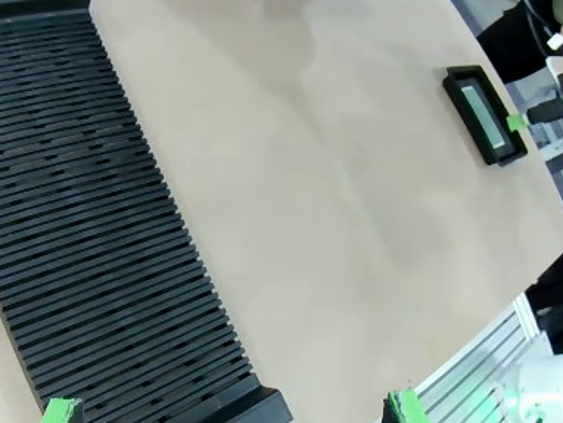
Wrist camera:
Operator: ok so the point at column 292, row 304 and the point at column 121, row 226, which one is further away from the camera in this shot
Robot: The point at column 292, row 304.
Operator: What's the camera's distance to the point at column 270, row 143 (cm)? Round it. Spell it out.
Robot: Fifty-nine centimetres.
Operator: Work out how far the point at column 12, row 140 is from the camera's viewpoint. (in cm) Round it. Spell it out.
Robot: Forty centimetres.
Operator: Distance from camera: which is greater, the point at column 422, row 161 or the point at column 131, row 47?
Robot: The point at column 422, row 161.
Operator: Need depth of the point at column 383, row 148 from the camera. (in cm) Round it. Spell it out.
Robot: Seventy-one centimetres.
